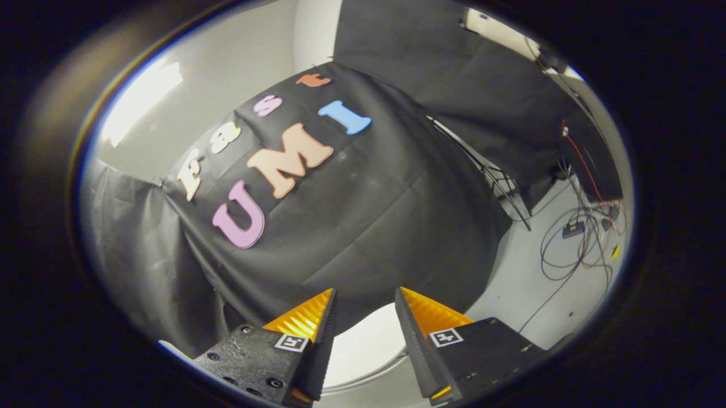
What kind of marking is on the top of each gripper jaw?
A black-and-white square marker
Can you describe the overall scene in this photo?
A fisheye view shows a two-jawed gripper in front of a dark cloth backdrop decorated with colourful letters. Loose cables lie on a pale surface to the right, and a bright light shines at the upper left.
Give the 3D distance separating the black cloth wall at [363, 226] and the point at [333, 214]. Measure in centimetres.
13.1 centimeters.
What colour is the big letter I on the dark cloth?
Blue
